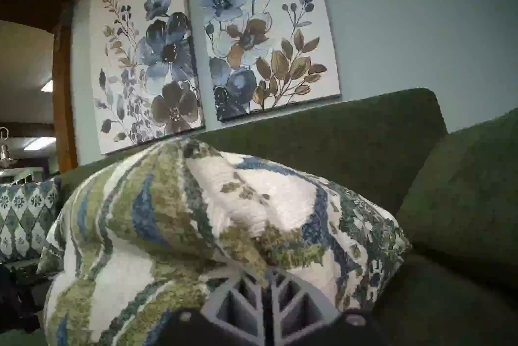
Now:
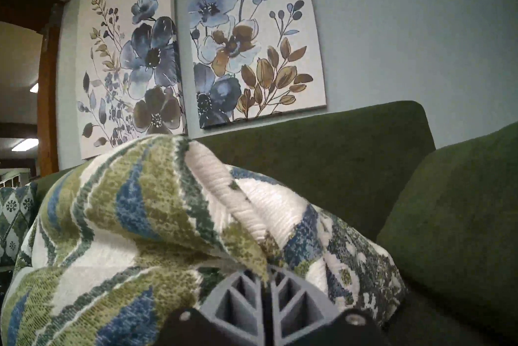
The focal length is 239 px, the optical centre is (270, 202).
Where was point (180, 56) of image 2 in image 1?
[196, 51]
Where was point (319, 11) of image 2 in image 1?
[331, 3]
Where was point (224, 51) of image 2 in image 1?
[239, 45]
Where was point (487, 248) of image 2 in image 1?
[495, 212]
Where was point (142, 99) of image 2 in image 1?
[160, 94]
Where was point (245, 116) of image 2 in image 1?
[261, 107]
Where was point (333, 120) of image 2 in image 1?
[348, 109]
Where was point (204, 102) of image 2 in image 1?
[221, 94]
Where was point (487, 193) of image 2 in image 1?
[494, 168]
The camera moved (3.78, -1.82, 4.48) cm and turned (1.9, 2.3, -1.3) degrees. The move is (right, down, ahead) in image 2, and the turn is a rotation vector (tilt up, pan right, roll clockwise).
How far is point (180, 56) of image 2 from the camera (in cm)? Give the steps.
Match in image 1: (196, 51)
Lens distortion: too large to triangulate
Estimated depth ≈ 116.5 cm
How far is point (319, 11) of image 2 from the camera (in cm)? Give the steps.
Match in image 1: (331, 3)
Lens distortion: too large to triangulate
Estimated depth ≈ 97.7 cm
